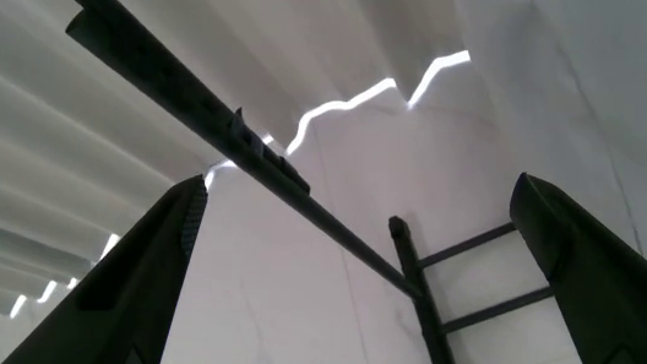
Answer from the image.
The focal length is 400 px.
front-most of point (94,255), point (444,15) = point (444,15)
nearest pick (point (277,271), point (431,266)) = point (431,266)
camera-nearest of point (219,167) and point (221,61) = point (221,61)
